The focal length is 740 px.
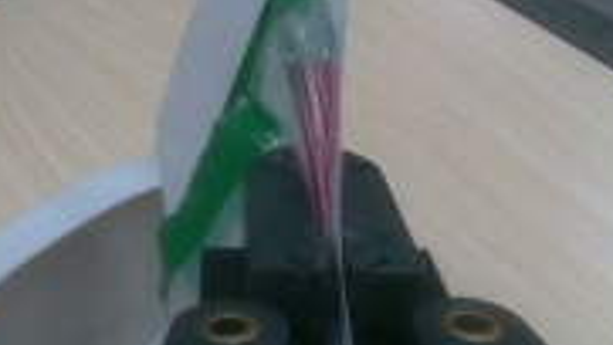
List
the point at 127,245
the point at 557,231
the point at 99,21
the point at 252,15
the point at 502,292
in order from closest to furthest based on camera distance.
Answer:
the point at 252,15 → the point at 127,245 → the point at 502,292 → the point at 557,231 → the point at 99,21

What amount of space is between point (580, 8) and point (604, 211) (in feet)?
4.94

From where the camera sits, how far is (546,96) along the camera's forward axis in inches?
18.98

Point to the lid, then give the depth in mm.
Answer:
[59,302], 163 mm

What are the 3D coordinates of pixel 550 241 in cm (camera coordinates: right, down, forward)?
(12.6, 3.6, 40.0)

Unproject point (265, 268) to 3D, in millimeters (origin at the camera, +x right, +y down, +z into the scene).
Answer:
(-5, 10, 80)

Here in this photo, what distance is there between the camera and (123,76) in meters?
0.45

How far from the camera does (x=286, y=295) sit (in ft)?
0.26

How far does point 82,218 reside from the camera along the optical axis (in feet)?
0.50

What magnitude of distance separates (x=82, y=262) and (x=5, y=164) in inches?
10.20

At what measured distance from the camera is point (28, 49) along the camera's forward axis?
0.46 metres

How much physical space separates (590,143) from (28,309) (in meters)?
0.38

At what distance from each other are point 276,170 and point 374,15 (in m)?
0.43

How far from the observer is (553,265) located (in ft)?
1.28

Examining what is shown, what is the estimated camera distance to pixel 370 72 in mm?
480

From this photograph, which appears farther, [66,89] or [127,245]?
[66,89]

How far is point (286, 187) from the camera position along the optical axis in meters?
0.10

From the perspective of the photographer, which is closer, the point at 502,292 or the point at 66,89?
the point at 502,292
